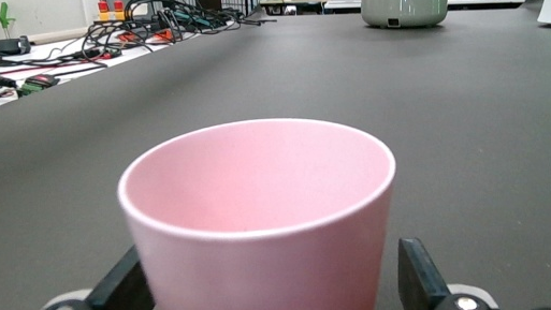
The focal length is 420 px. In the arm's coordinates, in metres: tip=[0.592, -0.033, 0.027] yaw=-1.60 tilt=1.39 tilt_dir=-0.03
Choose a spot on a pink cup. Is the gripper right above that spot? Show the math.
Pink cup: at (257, 218)
Where the gripper would land: (281, 267)
Gap right in the picture ≈ -0.006 m
Gap up in the picture ≈ -0.006 m, after correcting for the viewing angle (in raw pixels, the point is above the landing spot)
Picture right, in the arm's axes = (cos(yaw), sin(yaw)) = (cos(-1.60), sin(-1.60)) = (-0.029, -1.000)
Picture up, in the arm's axes = (-sin(yaw), cos(yaw)) = (1.000, -0.029)
Move = gap right × picture right + gap up × picture up = -0.006 × (-0.029, -1.000) + (-0.006) × (1.000, -0.029) = (-0.006, 0.006) m
Goal = tip + move = (0.592, -0.033) + (-0.006, 0.006) = (0.586, -0.027) m
Length of the move = √((-0.006)² + 0.006²) = 0.008 m
Lined up (within 0.02 m)? 0.008 < 0.02, so yes
